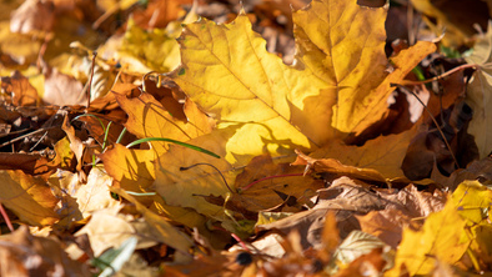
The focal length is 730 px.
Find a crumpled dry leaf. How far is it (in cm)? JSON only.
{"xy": [357, 210], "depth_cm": 34.4}
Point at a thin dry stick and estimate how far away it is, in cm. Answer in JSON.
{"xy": [433, 121], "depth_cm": 39.9}
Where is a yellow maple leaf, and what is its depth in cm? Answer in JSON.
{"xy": [301, 89], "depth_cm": 36.9}
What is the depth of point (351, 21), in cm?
35.7
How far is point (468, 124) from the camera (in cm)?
40.8
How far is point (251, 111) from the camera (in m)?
0.37
